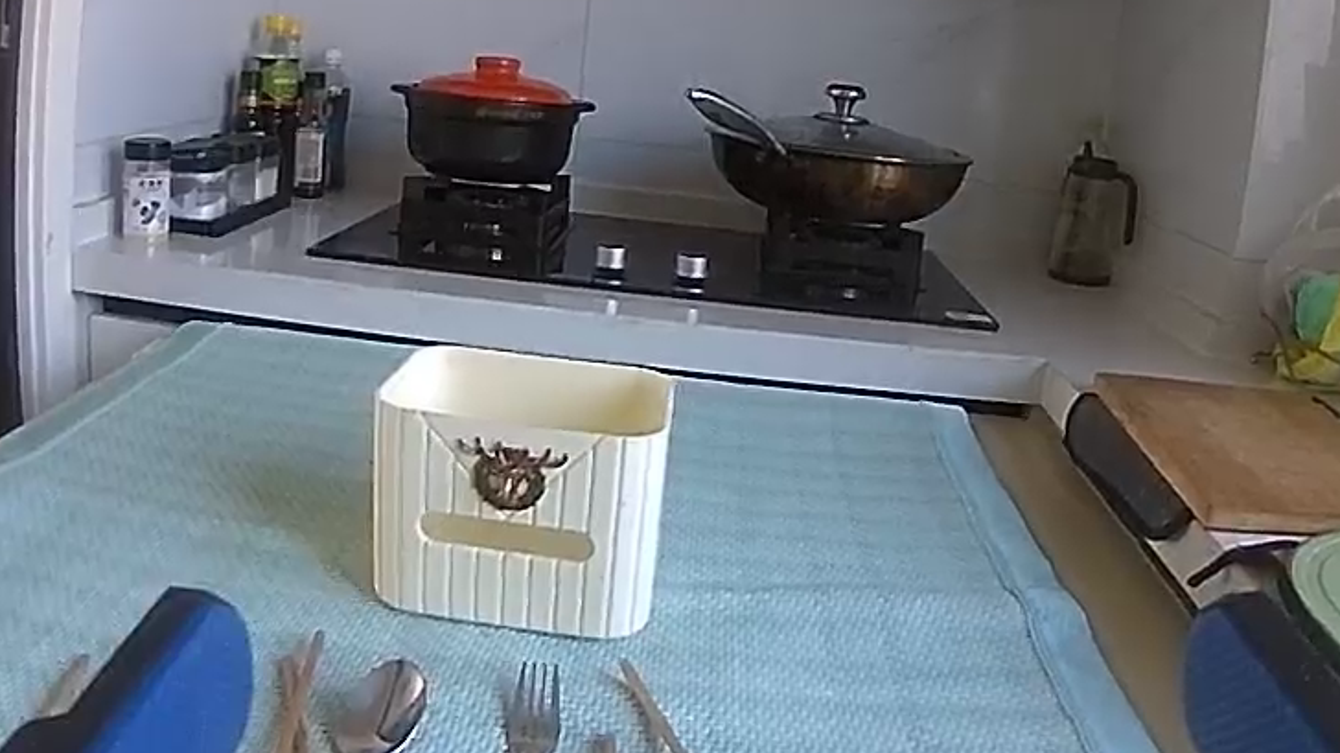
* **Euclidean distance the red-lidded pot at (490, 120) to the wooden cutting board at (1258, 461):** 0.903 meters.
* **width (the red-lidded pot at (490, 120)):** 0.202 meters.
